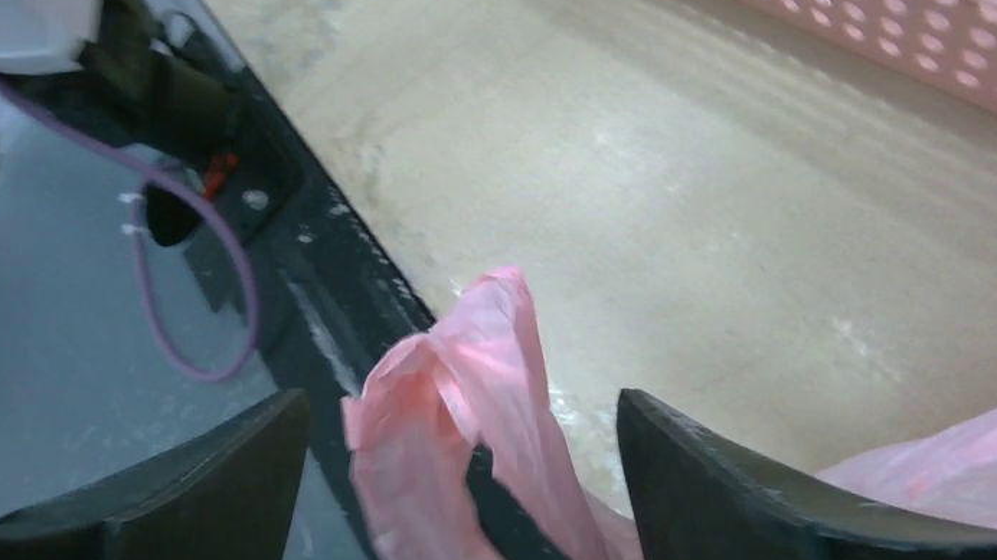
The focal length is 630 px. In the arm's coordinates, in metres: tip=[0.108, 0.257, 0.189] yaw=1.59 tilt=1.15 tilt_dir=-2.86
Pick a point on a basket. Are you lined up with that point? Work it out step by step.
Basket: at (950, 9)
Going straight down, the gripper lands at: (653, 437)
Offset right in the picture: about 0.125 m
Offset up in the picture: about 0.125 m
Picture right, in the arm's axes = (cos(yaw), sin(yaw)) = (cos(1.59), sin(1.59)) = (-0.019, 1.000)
Picture up, in the arm's axes = (-sin(yaw), cos(yaw)) = (-1.000, -0.019)
Move = offset right * picture right + offset up * picture up = 0.125 * (-0.019, 1.000) + 0.125 * (-1.000, -0.019) = (-0.127, 0.123) m
Target = tip + move = (0.108, 0.257) + (-0.127, 0.123) = (-0.019, 0.380) m
Length of the move = sqrt((-0.127)^2 + 0.123^2) = 0.177 m
Lined up (within 0.02 m)? 0.177 >= 0.02, so no
